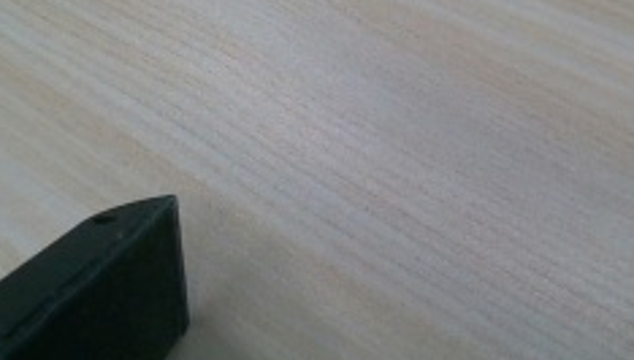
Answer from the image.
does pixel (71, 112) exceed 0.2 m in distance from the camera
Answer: no
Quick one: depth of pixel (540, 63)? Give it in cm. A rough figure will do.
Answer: roughly 11 cm
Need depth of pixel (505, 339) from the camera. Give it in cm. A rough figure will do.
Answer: roughly 9 cm
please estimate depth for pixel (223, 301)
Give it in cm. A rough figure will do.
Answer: roughly 10 cm
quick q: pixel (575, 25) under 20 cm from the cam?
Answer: yes
